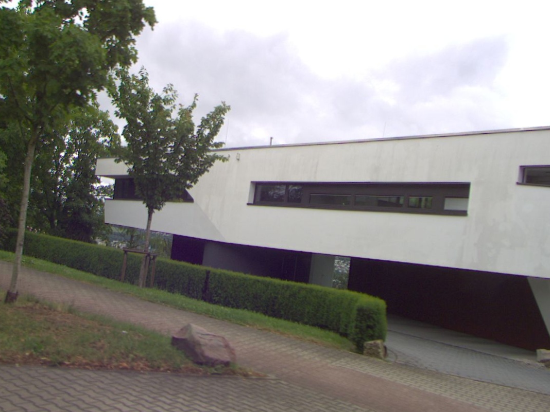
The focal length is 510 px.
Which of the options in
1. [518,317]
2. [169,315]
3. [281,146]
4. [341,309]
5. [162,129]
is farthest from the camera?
[281,146]

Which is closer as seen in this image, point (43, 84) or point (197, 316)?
point (43, 84)

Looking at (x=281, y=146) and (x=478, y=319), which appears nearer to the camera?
(x=478, y=319)

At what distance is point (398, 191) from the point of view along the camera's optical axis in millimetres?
19926

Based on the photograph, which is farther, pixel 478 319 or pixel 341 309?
pixel 478 319

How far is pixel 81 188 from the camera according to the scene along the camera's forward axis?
128 ft

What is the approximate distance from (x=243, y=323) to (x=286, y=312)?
5.43m

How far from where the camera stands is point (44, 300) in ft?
28.7

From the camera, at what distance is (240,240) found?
24343 mm

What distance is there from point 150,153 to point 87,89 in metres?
7.05

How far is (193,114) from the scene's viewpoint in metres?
15.3

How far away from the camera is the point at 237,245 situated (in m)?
25.4

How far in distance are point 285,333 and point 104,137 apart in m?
35.4

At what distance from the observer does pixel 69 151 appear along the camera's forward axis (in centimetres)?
4074

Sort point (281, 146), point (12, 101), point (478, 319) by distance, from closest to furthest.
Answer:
point (12, 101) < point (478, 319) < point (281, 146)

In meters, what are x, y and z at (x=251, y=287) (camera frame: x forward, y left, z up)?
(16.52, 0.80, -2.55)

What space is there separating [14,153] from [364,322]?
31129mm

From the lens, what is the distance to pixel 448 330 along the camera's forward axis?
21743 millimetres

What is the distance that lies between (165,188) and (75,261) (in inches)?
497

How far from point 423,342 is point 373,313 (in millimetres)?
8728

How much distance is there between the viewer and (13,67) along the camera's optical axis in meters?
6.14

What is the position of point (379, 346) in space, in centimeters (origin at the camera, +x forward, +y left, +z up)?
(890, -172, -229)

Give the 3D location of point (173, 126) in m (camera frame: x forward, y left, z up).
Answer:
(12.93, 2.61, 1.99)
